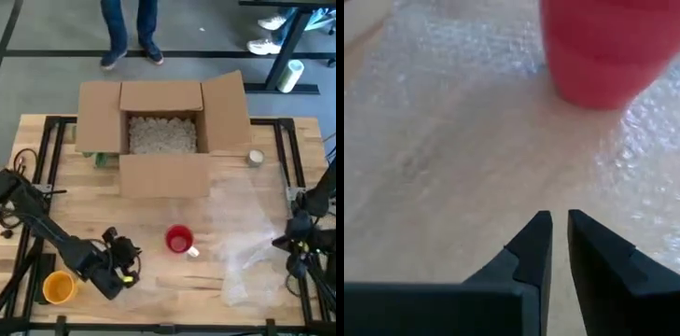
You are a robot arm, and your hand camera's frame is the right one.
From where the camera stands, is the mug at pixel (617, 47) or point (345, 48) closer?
the mug at pixel (617, 47)
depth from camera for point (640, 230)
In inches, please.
6.2 inches
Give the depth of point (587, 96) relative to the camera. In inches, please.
7.0 inches
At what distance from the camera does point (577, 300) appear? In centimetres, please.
6.9 centimetres
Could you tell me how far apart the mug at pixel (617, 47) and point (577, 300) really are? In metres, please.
0.115 metres
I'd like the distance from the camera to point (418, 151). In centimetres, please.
18.1 centimetres
